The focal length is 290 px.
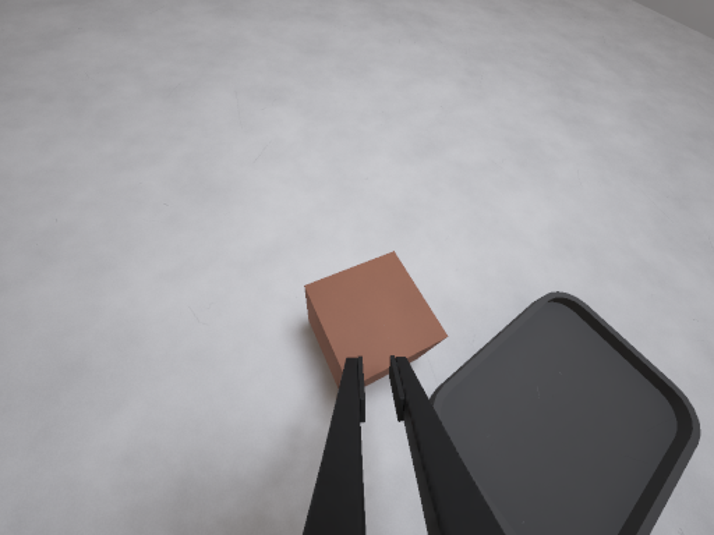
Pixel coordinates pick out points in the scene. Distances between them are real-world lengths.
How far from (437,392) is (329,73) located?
0.35 metres

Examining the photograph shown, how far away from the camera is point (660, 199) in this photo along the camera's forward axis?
28.7cm

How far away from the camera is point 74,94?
0.27 m

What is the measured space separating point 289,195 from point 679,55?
2.244ft

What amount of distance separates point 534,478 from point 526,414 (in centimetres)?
3.2

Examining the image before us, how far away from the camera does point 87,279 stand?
7.39 inches

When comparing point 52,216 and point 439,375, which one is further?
point 52,216

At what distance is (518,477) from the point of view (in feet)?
0.52

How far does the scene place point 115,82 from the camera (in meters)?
0.29

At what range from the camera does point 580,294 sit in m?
0.22

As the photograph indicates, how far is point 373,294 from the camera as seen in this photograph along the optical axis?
146 mm

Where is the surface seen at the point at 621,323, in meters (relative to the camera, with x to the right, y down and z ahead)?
(0.195, 0.042, 0.214)

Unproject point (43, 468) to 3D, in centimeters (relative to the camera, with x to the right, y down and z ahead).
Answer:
(-15.2, 9.8, 14.0)

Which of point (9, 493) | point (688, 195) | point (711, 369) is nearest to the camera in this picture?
point (9, 493)

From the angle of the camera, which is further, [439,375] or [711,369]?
[711,369]

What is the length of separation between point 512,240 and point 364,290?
6.36 inches

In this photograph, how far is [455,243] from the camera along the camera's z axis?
0.23 m
